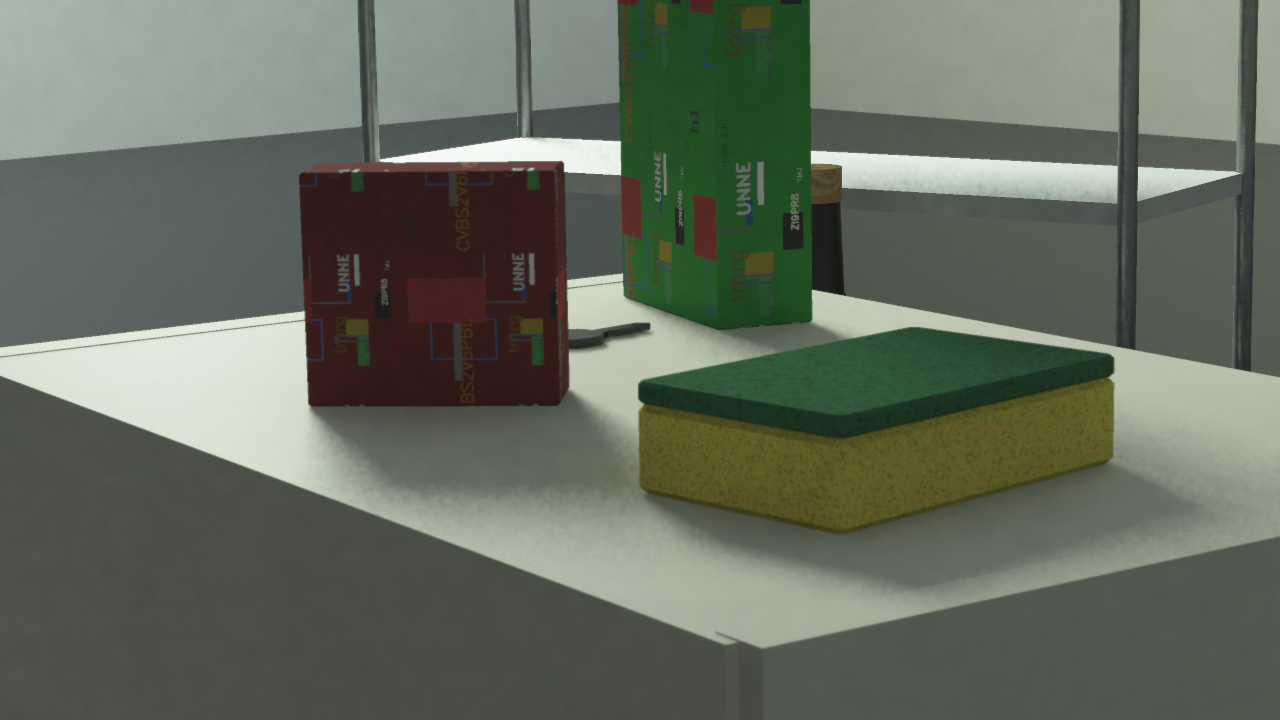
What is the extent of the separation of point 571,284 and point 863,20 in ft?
12.832

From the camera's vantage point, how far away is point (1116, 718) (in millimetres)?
658

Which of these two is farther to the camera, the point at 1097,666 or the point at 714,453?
the point at 714,453

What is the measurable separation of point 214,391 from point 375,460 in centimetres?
12.6

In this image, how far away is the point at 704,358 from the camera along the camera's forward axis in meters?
0.941

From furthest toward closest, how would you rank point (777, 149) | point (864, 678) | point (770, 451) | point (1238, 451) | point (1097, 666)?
point (777, 149)
point (1238, 451)
point (770, 451)
point (1097, 666)
point (864, 678)

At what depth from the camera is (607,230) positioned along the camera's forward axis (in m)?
3.462

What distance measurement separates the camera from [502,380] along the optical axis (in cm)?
86.3

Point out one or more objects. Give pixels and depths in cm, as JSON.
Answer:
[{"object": "sponge", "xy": [874, 426], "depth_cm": 69.4}]

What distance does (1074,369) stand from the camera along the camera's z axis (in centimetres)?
74.9

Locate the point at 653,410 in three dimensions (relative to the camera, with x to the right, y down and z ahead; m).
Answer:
(0.004, 0.013, 0.735)

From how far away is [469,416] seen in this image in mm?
851

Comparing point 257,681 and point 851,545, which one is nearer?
point 851,545

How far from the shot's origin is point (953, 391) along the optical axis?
71.6 centimetres

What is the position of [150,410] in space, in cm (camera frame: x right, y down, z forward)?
(-15.3, 1.6, 86.9)

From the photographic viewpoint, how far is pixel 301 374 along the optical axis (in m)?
0.926

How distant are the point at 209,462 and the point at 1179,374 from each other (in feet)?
1.028

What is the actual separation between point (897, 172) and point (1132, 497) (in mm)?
824
